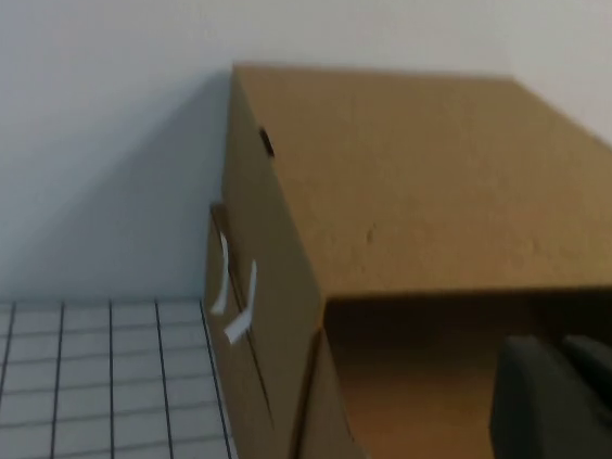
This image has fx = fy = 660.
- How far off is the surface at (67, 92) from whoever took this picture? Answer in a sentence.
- The surface at (67, 92) has a depth from the camera of 56.8 cm.
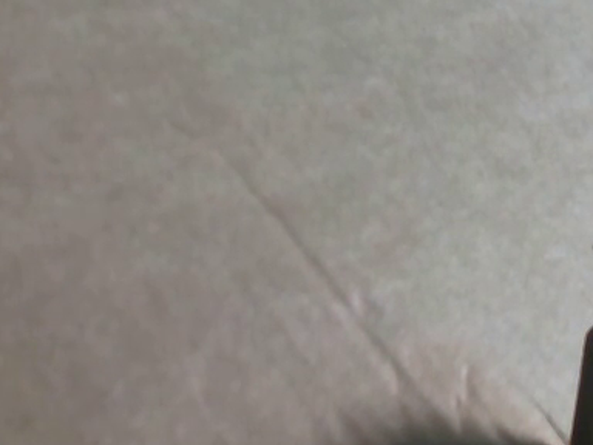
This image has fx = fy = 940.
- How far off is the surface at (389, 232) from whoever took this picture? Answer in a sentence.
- The surface at (389, 232) has a depth from the camera of 13.5 cm.
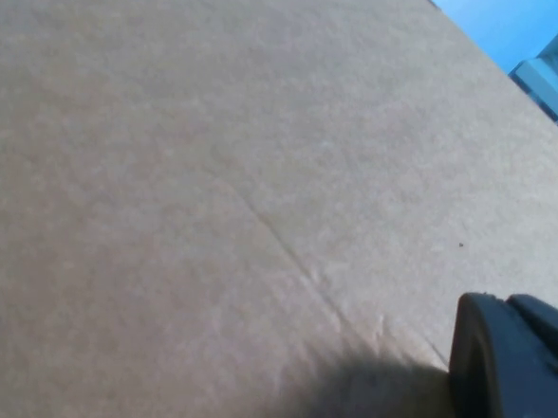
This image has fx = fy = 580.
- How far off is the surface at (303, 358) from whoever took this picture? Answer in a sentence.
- The surface at (303, 358) has a depth from the camera of 11.0 cm.
